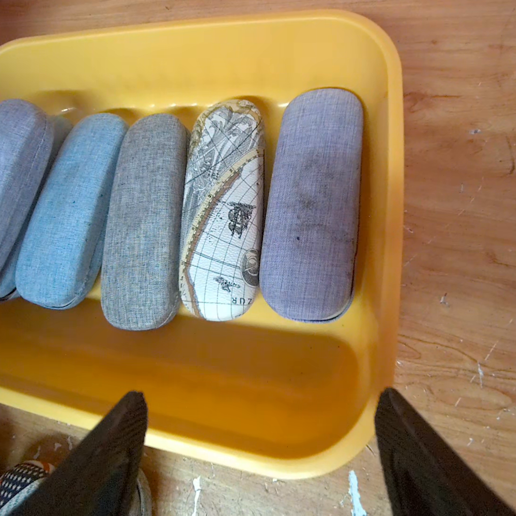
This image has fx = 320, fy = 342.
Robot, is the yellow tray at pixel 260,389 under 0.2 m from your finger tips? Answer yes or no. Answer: Yes
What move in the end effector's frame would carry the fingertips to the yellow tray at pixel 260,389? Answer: 0.003 m left, 0.100 m down, 0.084 m forward
